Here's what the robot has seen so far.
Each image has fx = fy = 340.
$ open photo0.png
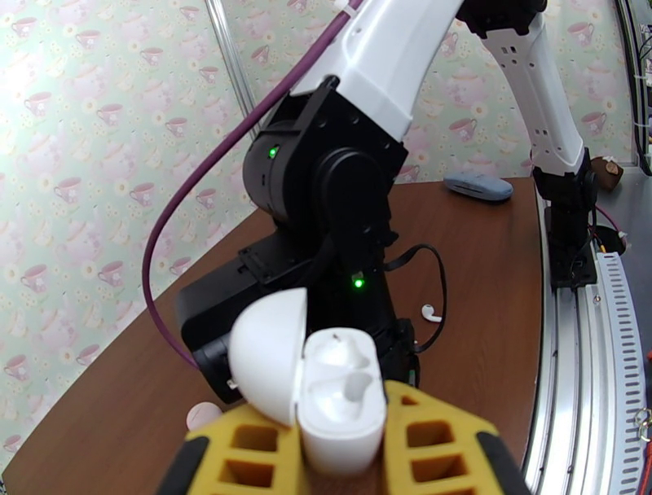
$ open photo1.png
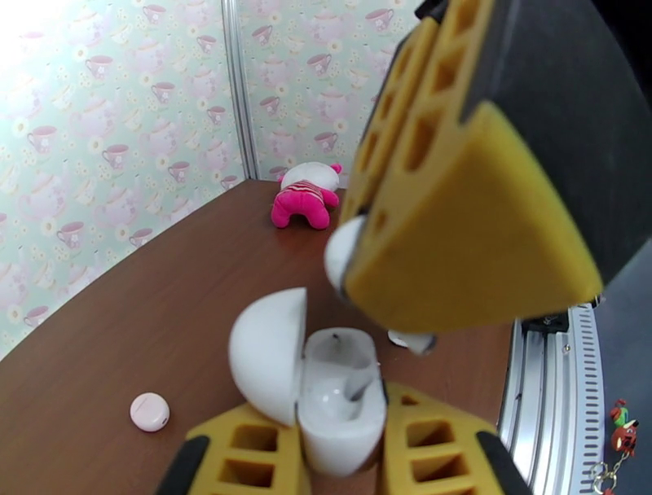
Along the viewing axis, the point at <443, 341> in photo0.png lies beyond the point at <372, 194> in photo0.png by 20.2 cm.
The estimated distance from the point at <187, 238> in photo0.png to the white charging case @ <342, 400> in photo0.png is 80.3 cm.
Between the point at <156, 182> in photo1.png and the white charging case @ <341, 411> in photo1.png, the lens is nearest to the white charging case @ <341, 411> in photo1.png.
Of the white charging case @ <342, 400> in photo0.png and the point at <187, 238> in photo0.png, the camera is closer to the white charging case @ <342, 400> in photo0.png.
